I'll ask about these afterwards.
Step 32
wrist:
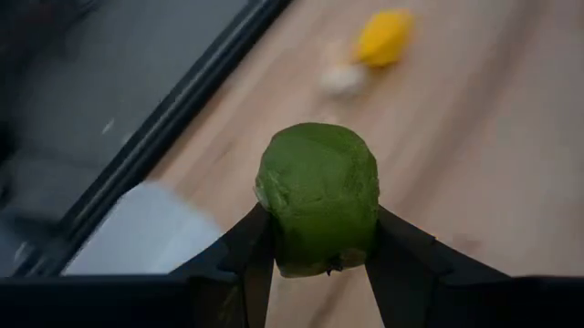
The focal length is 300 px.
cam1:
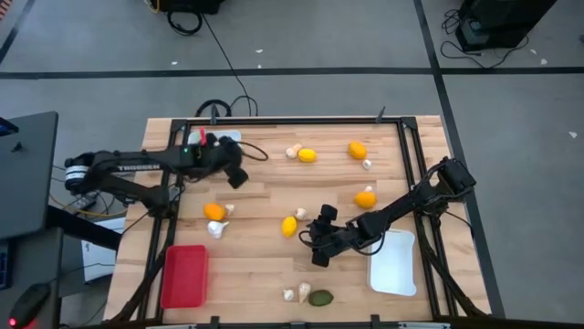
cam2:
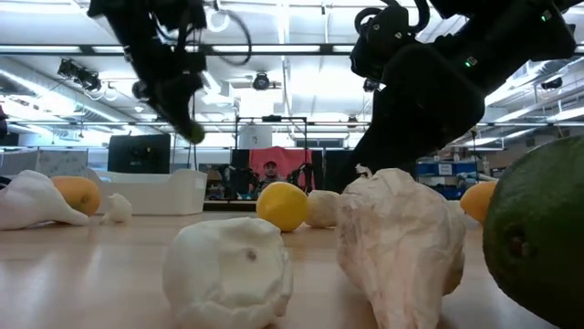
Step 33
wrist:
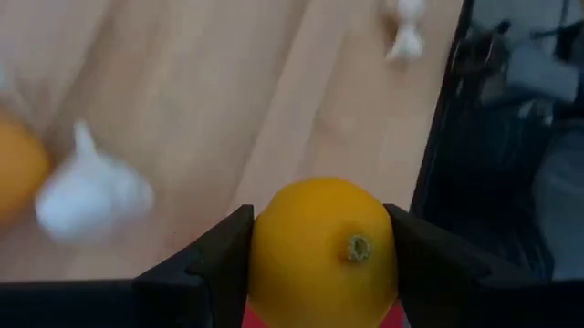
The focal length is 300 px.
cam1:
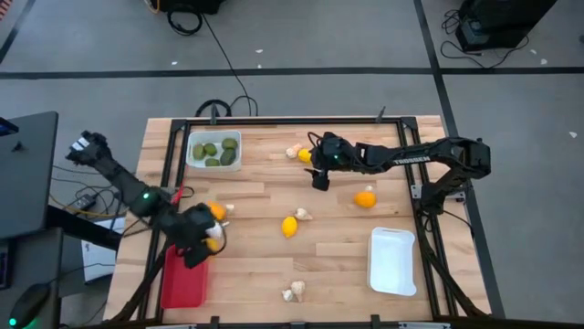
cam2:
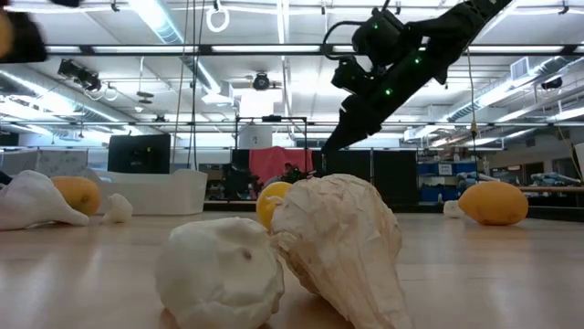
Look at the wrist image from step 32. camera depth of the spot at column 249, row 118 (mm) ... 336
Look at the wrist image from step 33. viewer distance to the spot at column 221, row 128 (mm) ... 245
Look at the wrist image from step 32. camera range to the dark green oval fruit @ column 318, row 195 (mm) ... 84
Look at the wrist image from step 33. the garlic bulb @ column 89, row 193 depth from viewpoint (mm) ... 163
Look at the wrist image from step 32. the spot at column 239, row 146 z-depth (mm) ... 325
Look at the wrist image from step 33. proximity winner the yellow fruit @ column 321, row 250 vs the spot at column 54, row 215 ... yellow fruit @ column 321, row 250
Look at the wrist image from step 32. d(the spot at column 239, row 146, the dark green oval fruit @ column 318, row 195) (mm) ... 252
